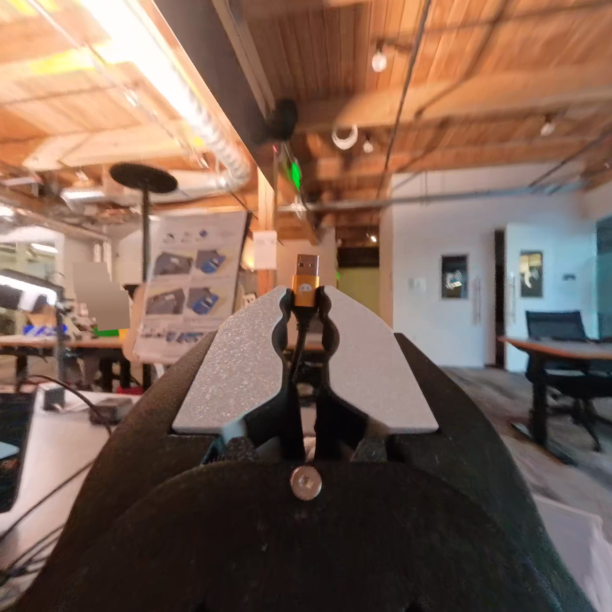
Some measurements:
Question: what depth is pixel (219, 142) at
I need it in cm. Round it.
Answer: Depth: 253 cm.

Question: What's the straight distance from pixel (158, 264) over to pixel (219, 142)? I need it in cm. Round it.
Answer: Around 235 cm.

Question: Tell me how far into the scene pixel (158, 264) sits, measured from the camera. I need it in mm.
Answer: Its depth is about 757 mm.

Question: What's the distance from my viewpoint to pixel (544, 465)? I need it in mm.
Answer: The depth is 1651 mm.

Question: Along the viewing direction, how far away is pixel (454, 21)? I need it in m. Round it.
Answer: I'd estimate 2.18 m.

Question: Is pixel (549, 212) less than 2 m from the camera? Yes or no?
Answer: No.

